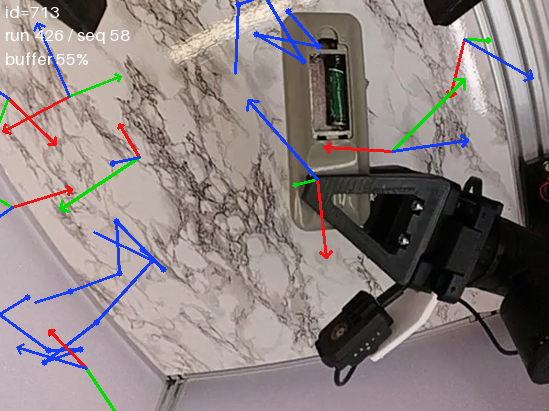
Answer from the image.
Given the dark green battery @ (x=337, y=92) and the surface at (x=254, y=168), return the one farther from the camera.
the surface at (x=254, y=168)
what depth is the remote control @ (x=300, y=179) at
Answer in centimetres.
21.7 cm
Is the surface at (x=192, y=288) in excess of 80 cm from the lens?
no
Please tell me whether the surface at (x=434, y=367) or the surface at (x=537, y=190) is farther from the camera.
the surface at (x=434, y=367)
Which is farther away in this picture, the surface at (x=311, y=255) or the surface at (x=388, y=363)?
the surface at (x=388, y=363)
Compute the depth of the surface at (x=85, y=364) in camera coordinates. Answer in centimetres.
60.5 cm
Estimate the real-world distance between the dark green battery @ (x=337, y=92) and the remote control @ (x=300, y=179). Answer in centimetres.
5.5 cm
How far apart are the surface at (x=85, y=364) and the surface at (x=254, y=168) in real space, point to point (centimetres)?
49.8 cm
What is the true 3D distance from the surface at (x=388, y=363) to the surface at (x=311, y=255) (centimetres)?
29.1 cm
